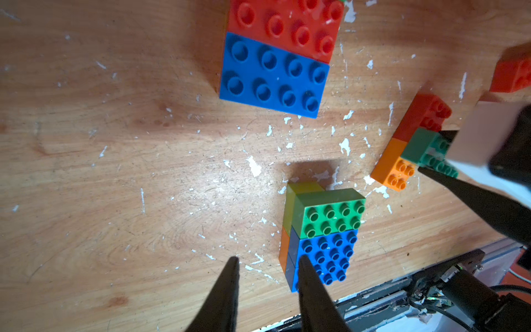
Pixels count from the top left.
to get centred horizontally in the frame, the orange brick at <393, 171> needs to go left.
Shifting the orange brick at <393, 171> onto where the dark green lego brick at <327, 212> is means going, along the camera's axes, 9 centimeters to the left, 3 centimeters down and 4 centimeters back.
